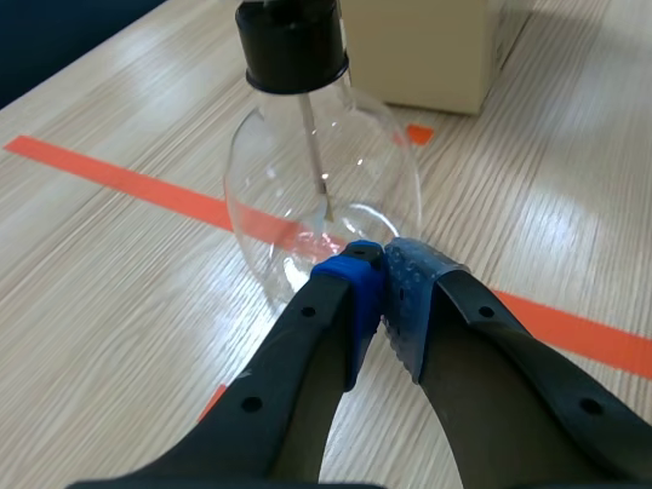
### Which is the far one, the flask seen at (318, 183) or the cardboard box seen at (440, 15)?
the cardboard box

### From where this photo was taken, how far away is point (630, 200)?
26.0 centimeters

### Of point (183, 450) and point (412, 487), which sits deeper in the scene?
point (412, 487)

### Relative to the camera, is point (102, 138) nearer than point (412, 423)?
no

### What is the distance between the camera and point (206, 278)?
27.8 centimeters

